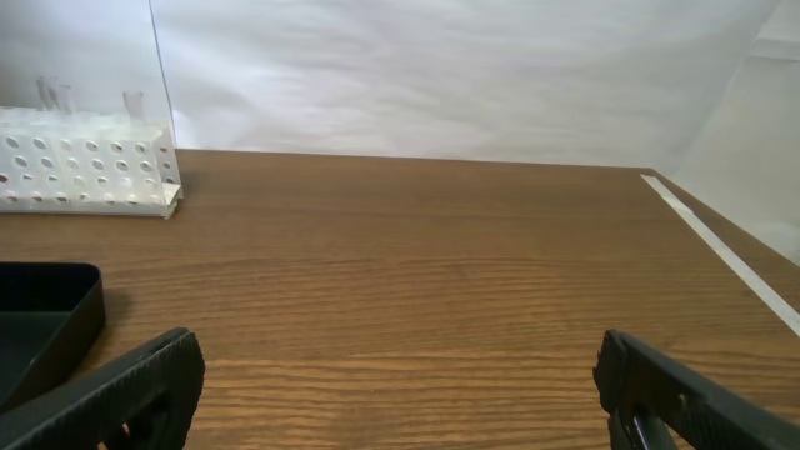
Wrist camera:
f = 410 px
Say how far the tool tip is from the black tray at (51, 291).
0.327 meters
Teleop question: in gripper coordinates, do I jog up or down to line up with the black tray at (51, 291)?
down
